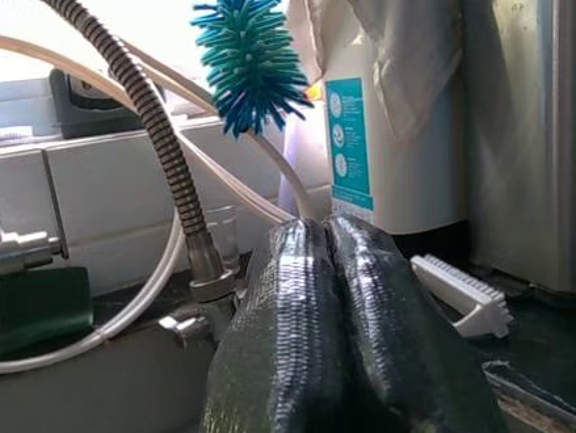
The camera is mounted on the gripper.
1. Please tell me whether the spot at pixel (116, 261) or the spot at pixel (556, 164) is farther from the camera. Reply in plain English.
The spot at pixel (116, 261) is farther.
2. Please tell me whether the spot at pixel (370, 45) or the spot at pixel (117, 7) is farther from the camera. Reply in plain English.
Looks like the spot at pixel (117, 7).
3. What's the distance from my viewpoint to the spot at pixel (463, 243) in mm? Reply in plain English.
394 millimetres from the camera.
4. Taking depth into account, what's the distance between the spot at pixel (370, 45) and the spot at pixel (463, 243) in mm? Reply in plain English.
Best guess: 162 millimetres.
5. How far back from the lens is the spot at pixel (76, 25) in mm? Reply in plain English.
It's about 275 millimetres away.
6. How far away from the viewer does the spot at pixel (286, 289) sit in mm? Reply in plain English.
The depth is 73 millimetres.
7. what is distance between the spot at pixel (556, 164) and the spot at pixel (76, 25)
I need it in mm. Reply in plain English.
Approximately 280 millimetres.
